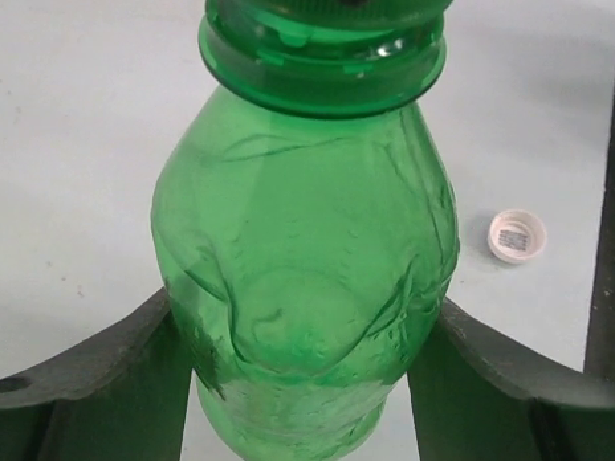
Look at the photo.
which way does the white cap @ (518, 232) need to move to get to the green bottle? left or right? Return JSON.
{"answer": "left"}

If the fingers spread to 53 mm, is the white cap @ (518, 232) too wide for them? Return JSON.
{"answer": false}

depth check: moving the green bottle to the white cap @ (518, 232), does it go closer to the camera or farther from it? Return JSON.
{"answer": "farther"}

